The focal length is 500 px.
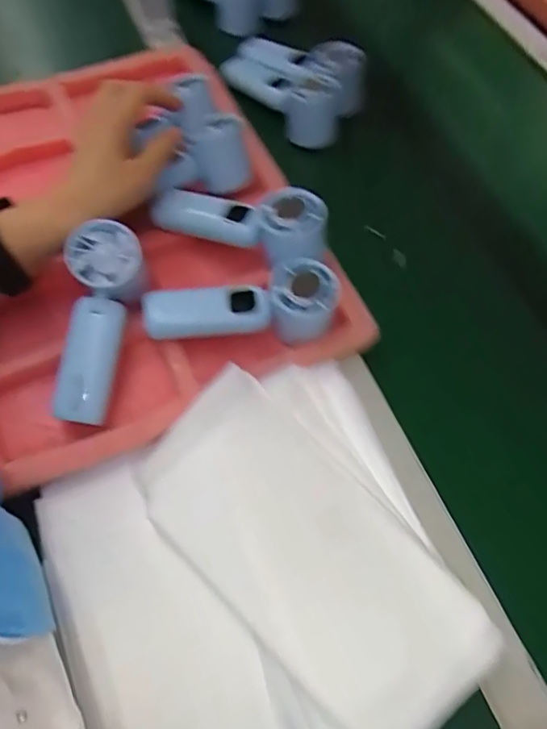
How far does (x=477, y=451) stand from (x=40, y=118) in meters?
0.57

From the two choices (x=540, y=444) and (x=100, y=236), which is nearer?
(x=100, y=236)

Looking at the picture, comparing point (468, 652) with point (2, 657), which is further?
point (468, 652)

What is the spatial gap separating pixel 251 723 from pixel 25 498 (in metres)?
0.22

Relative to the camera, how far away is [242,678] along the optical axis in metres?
0.35

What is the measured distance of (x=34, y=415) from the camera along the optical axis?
1.329 feet

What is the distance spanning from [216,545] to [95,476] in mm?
106

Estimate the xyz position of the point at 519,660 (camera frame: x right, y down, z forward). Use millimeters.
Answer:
(172, 208, 354)

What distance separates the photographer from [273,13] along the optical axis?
0.62 m

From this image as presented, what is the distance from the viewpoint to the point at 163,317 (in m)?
0.40

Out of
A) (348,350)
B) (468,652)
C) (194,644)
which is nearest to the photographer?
(468,652)

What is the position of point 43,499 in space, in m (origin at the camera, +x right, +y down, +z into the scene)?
(-0.171, 0.101, 0.377)

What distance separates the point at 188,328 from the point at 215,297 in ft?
0.11

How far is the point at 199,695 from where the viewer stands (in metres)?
0.34

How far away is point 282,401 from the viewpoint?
0.37 m

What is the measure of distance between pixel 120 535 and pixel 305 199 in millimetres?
295

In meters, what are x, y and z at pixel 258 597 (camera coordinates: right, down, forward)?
(-0.010, 0.164, 0.354)

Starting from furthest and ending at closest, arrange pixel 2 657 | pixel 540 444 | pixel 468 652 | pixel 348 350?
pixel 540 444 > pixel 348 350 > pixel 468 652 > pixel 2 657

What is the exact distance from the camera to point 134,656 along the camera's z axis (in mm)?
356

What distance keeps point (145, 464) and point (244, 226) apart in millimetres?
209

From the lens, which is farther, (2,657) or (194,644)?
(194,644)

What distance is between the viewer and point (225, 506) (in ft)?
1.20

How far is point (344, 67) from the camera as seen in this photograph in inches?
20.30
